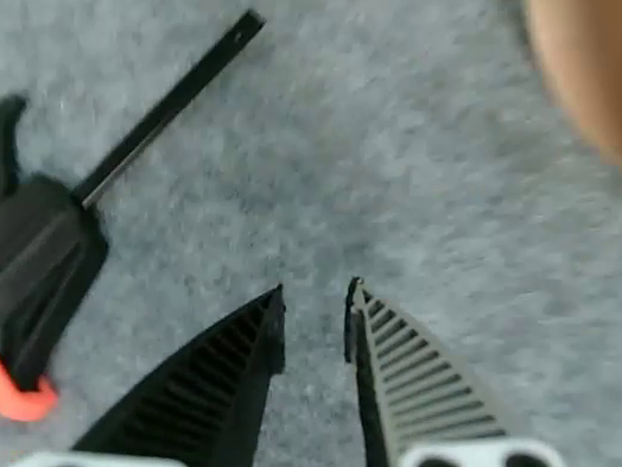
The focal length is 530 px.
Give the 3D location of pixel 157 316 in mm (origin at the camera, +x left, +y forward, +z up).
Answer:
(45, 158, -24)

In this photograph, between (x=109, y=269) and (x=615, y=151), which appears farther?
(x=109, y=269)

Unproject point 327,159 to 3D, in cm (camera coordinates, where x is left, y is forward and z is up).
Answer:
(-0.5, 15.5, 2.1)

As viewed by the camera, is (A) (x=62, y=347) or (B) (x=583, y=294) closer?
(B) (x=583, y=294)

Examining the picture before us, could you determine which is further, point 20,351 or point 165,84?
point 165,84

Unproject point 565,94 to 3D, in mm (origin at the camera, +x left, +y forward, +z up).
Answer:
(-67, 140, 36)

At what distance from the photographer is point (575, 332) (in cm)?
13.1

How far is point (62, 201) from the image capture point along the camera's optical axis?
0.534ft

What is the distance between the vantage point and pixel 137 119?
6.85 inches

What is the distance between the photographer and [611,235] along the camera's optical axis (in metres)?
0.133

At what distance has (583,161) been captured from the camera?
138mm

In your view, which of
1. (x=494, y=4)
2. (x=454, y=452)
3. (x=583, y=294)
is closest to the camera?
(x=454, y=452)

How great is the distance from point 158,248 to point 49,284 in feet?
0.105

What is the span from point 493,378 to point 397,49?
95 mm

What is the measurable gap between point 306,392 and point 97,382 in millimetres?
63

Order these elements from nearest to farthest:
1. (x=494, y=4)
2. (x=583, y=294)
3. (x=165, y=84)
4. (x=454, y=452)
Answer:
1. (x=454, y=452)
2. (x=583, y=294)
3. (x=494, y=4)
4. (x=165, y=84)

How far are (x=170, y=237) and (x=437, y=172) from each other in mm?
81

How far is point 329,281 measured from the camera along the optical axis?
0.485 feet

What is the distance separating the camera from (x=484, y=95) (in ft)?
0.485

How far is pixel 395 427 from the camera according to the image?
0.283 ft

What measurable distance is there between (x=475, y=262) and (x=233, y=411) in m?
0.076

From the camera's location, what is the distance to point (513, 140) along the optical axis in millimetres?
143

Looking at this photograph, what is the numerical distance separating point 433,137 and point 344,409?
7.7 cm
